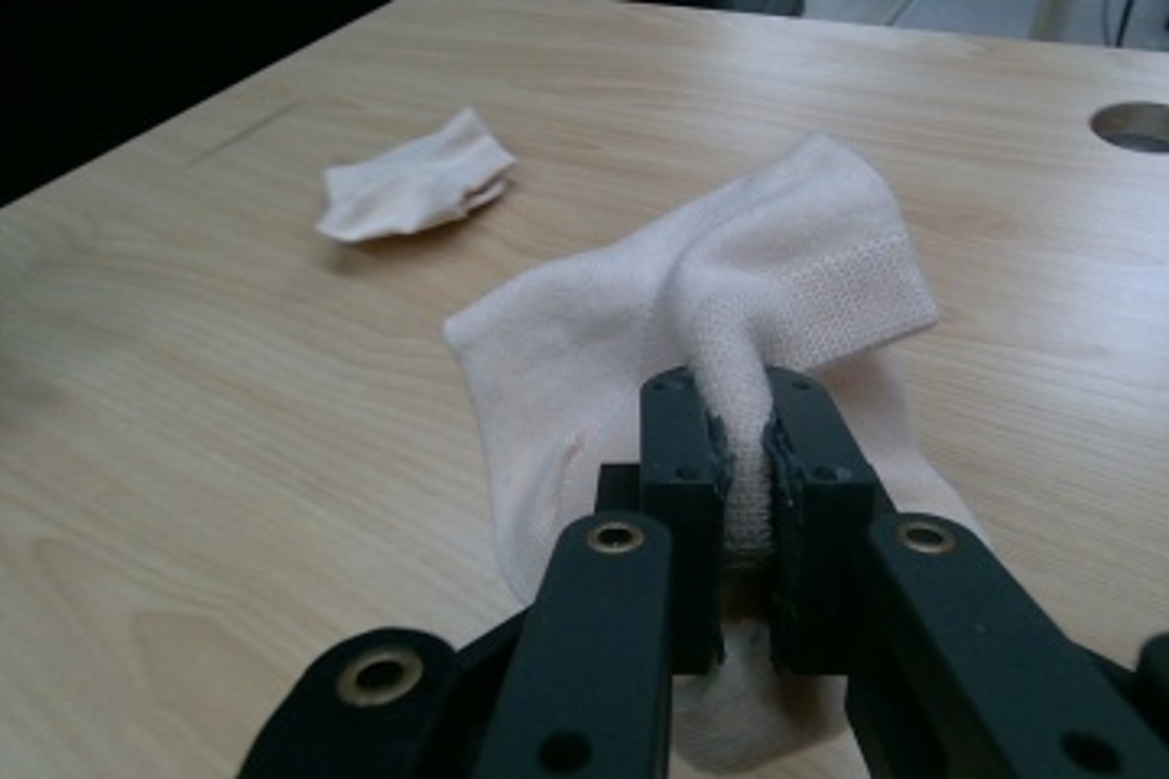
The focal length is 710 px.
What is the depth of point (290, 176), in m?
0.390
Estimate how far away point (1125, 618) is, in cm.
18.0
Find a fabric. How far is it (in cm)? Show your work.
Location: (417, 186)
Edges: (319, 227), (500, 147)
Apparent span = √((500 - 319)² + (227 - 147)²) = 198 px
Physical span ≈ 9.3 cm
Distance = focal length × physical span / apparent span = 710 × 9.3 / 198 = 33.3 cm
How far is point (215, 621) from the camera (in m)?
0.207
